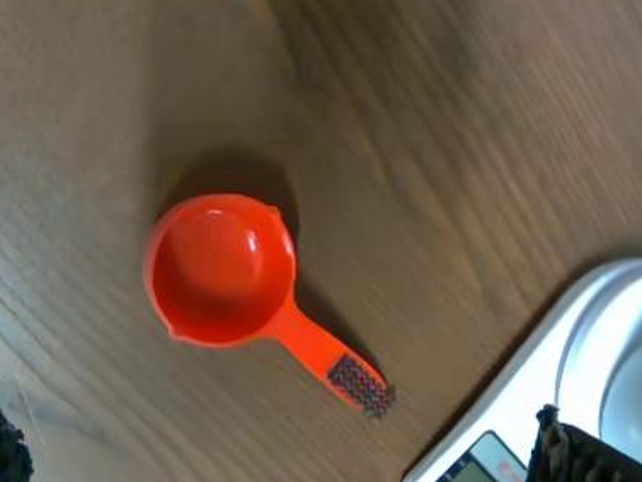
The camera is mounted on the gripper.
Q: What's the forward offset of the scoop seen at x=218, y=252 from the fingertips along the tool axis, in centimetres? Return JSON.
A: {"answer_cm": 15.6}
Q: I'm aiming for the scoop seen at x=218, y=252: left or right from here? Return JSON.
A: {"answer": "left"}
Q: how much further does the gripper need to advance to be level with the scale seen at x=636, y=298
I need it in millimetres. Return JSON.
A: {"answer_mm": 189}
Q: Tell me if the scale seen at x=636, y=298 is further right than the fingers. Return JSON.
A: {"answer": true}
